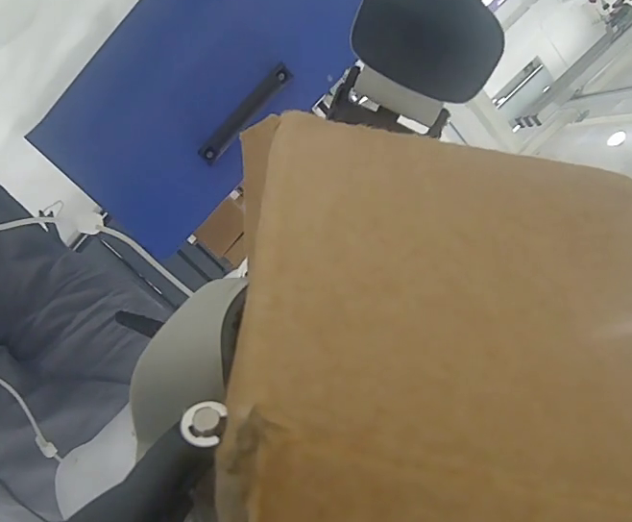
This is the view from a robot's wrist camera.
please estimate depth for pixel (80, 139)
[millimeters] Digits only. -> 494
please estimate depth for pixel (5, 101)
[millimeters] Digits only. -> 376
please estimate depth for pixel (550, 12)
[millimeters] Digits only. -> 6047
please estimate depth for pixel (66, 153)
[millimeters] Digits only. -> 496
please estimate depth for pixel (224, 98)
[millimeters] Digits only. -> 534
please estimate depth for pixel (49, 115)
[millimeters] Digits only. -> 469
